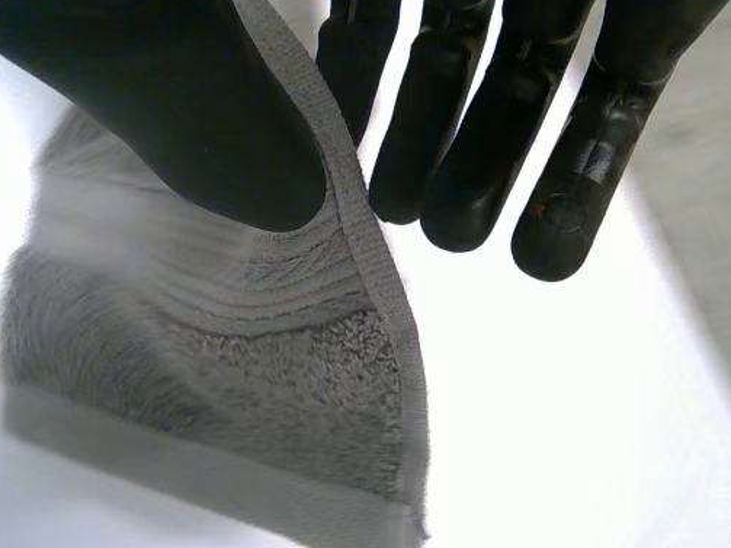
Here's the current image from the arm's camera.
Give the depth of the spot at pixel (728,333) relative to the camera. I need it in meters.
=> It's about 0.632 m away.
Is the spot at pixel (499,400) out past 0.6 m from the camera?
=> No
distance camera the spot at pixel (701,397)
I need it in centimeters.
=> It's about 66.4 cm away.
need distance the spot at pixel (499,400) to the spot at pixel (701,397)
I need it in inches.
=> About 13.9 in apart.
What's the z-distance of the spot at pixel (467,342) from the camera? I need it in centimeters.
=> It's 45.7 cm away.
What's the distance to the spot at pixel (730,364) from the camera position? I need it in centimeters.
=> Roughly 63.7 cm from the viewpoint.
